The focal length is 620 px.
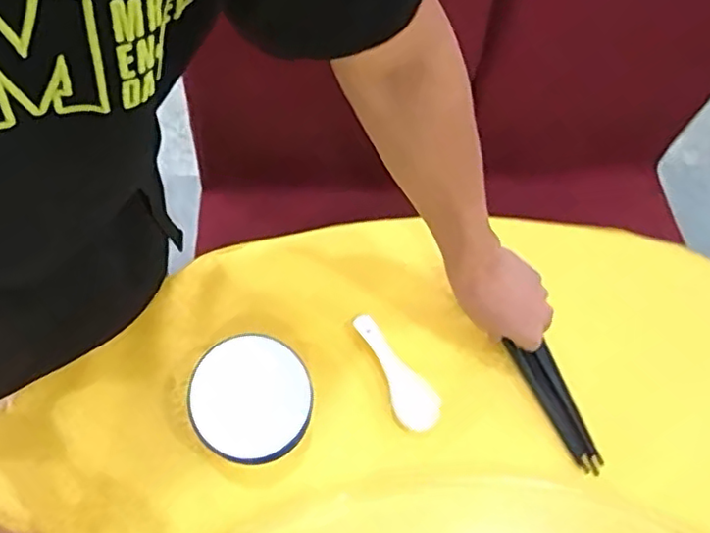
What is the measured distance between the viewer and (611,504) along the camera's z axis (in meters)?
0.670

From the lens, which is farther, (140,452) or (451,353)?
(451,353)

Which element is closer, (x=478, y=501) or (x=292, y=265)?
(x=478, y=501)

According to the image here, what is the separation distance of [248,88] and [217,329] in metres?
0.471

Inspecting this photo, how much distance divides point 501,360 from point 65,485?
1.577 feet

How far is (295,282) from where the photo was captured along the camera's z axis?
71.7cm

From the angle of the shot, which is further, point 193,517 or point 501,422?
point 501,422

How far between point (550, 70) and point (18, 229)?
1.017 metres

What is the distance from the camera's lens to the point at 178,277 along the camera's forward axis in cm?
69.1

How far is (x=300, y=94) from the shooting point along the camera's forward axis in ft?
3.088

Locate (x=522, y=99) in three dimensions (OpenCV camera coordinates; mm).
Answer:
(309, -309, 1180)

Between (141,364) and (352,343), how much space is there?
0.233m

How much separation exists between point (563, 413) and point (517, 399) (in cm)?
5.2

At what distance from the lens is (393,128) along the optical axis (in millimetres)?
442

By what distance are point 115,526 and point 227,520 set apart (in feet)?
0.360

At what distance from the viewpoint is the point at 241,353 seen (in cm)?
57.9

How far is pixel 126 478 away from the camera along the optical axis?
618 millimetres

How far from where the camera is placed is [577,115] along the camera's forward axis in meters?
1.119

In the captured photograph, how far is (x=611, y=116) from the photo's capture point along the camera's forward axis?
3.576ft

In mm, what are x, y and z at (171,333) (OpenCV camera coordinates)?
(-203, 74, 674)

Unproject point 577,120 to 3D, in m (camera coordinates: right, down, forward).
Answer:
(0.387, -0.255, 1.119)
